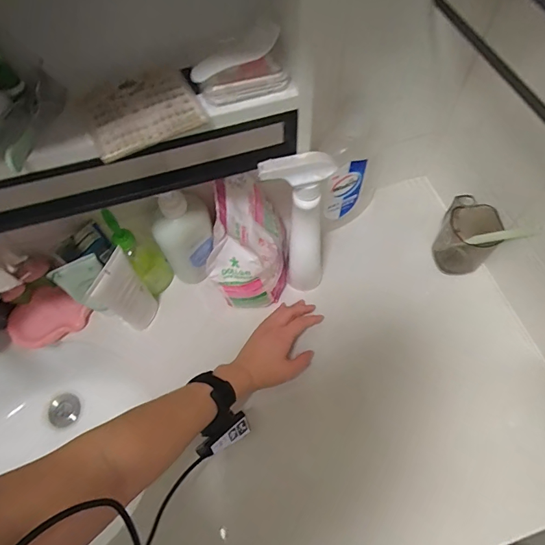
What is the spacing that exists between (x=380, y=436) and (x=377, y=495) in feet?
0.251

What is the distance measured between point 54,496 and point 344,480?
39.1cm

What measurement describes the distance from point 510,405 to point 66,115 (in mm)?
650

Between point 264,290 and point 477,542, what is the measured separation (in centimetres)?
42.8

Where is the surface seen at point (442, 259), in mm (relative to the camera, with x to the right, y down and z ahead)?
(288, -21, 658)

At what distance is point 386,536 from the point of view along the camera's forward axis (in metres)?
0.516

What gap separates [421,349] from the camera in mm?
625

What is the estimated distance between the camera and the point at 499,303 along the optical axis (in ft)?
2.051

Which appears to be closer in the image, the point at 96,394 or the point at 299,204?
the point at 299,204

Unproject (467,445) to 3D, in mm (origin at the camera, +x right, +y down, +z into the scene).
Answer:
(277, 245, 552)

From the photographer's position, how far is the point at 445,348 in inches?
24.27

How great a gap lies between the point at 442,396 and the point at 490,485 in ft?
0.408

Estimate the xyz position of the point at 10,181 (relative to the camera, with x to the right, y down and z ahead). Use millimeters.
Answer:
(-222, -76, 329)

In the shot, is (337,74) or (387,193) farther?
(387,193)

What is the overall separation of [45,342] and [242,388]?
0.331m

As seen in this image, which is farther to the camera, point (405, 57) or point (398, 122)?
point (398, 122)

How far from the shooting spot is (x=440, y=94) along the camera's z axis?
1.881 feet

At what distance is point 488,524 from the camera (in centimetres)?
50.7

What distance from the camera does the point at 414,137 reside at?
645mm

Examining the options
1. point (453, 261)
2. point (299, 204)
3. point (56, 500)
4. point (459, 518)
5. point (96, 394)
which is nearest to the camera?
point (56, 500)

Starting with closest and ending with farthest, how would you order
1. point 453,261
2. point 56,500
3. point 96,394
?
1. point 56,500
2. point 453,261
3. point 96,394

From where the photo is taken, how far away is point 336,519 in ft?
1.744

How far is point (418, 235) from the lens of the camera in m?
0.700
